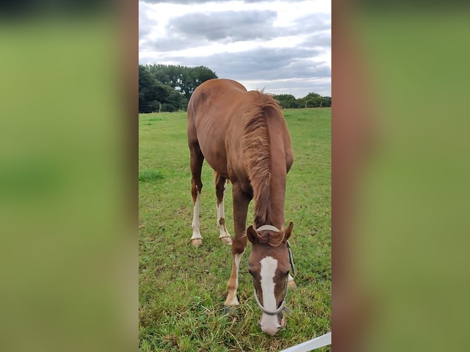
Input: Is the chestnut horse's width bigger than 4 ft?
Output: nope
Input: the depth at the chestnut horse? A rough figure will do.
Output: ~9 ft
